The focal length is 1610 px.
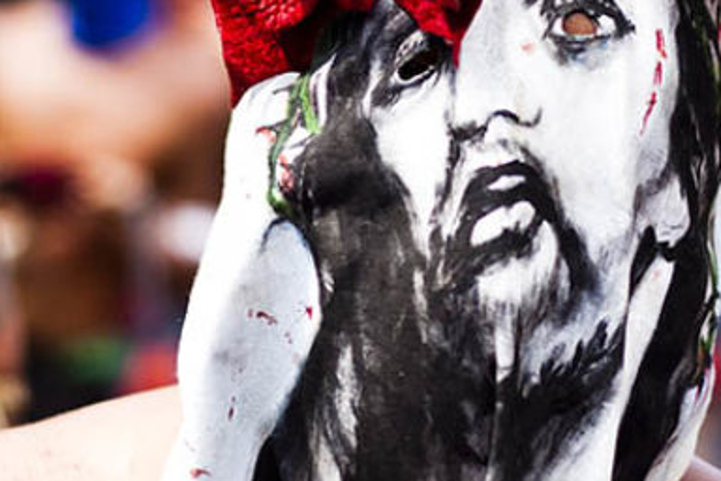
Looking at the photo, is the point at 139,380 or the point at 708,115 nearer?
the point at 708,115

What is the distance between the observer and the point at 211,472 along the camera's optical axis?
1292 millimetres

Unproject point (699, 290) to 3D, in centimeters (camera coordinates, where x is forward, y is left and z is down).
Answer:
(134, -28, 4)

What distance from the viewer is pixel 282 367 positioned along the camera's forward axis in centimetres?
130

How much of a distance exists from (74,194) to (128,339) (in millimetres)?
400

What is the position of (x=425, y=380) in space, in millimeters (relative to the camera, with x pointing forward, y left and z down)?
(1241, -50, 107)

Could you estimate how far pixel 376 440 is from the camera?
4.12ft

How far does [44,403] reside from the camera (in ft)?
13.7

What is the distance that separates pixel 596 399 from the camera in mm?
1261

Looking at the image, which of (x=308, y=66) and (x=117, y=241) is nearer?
(x=308, y=66)

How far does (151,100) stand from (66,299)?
602 mm

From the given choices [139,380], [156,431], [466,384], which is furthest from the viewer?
[139,380]

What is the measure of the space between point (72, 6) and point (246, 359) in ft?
11.1

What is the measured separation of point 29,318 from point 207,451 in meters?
3.02

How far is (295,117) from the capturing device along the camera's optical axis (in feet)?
4.34

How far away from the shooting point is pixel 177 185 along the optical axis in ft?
14.6

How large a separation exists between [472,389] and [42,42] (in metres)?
3.57

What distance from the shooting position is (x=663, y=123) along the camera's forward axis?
1.30 metres

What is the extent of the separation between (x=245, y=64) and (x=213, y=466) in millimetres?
346

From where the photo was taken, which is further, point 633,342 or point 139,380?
point 139,380

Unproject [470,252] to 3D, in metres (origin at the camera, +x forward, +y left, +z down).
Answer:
(1.24, -0.08, 0.01)

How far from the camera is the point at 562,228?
1253 mm

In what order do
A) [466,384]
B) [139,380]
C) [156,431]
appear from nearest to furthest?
[466,384], [156,431], [139,380]
